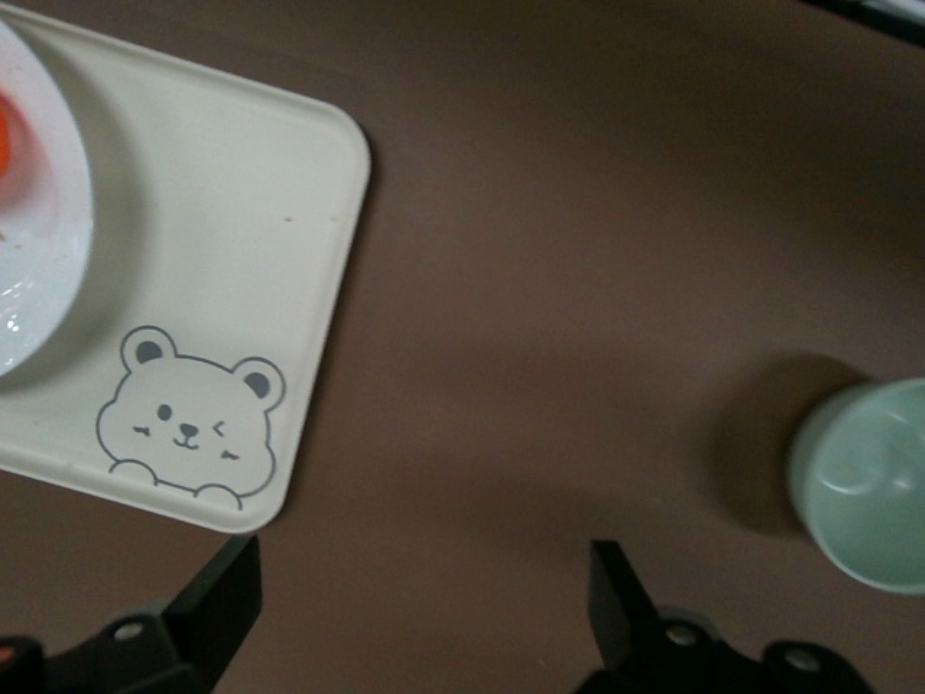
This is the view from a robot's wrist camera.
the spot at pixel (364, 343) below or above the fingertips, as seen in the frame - above
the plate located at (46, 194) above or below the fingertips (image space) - above
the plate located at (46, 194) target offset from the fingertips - left 23.5 cm / up 13.1 cm / forward 18.2 cm
